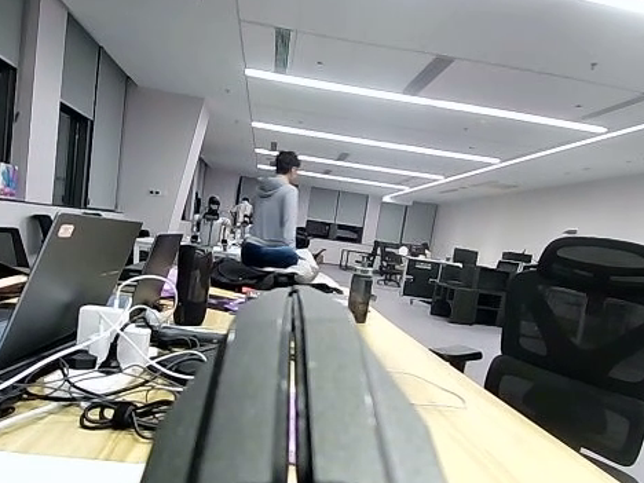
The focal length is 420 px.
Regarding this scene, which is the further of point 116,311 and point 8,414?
point 116,311

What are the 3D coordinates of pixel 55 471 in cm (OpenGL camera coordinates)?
(-26.7, -23.0, -38.6)

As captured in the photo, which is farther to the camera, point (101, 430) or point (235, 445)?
point (101, 430)

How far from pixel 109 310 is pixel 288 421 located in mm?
700

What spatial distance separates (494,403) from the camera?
0.850 m

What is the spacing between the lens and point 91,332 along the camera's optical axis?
2.149 feet

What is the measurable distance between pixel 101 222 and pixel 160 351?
0.284m

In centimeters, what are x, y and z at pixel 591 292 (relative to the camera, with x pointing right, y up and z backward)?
(83.3, -16.2, -135.2)

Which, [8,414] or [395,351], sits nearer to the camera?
[8,414]

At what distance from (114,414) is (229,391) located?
1.772 ft

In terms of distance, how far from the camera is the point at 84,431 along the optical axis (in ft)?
1.581

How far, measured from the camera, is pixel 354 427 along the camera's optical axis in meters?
0.060

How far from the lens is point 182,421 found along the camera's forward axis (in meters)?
0.061

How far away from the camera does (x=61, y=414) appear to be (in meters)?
0.509

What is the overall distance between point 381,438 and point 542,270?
5.214 feet

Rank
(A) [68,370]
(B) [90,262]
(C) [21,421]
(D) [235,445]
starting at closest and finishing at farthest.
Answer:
(D) [235,445], (C) [21,421], (A) [68,370], (B) [90,262]

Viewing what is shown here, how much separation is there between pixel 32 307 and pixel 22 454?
23.4cm

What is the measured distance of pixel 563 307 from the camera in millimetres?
1400

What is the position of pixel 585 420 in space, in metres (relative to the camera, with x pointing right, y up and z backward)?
(0.778, -0.532, -1.257)

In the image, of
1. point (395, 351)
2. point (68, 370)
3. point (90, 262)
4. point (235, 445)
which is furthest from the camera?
point (395, 351)

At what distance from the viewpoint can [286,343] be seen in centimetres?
7.7

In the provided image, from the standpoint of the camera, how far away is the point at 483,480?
1.764 feet

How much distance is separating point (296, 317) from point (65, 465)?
45.8 cm
